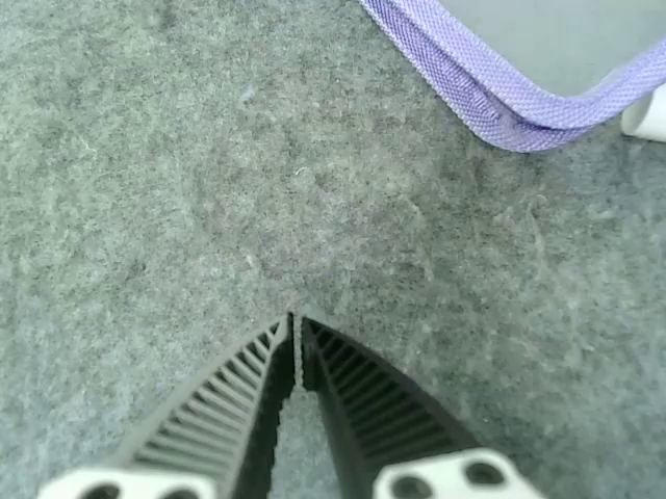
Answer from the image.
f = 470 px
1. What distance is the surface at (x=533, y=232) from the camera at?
About 159 millimetres
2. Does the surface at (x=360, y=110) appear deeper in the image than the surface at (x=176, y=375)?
Yes
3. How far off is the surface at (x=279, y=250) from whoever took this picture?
About 162 millimetres
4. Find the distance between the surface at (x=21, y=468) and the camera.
About 147 millimetres
